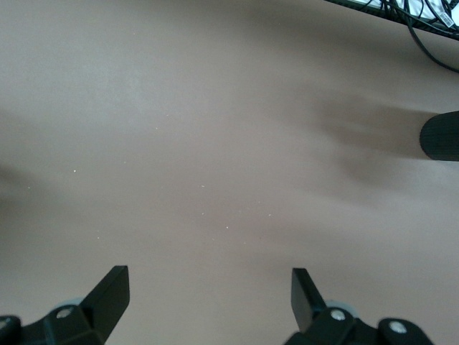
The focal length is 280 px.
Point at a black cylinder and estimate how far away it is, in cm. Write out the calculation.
Location: (439, 139)
Endpoints: (439, 114), (439, 159)
Span in the image = 159 − 114 = 45 px
Physical span ≈ 8.6 cm
Distance from the camera = focal length × physical span ÷ span in the image = 280 × 8.6 ÷ 45 = 53.5 cm
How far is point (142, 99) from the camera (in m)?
0.555
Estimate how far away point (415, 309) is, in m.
0.600
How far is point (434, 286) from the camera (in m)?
0.595
